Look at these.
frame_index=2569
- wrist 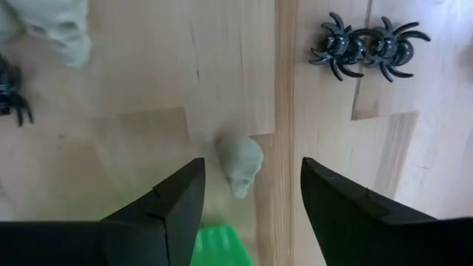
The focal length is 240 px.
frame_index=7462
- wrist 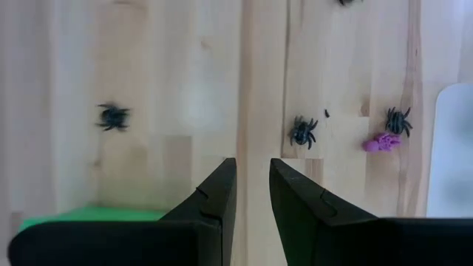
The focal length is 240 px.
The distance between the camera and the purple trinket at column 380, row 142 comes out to 23 centimeters.
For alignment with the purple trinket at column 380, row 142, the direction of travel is right.
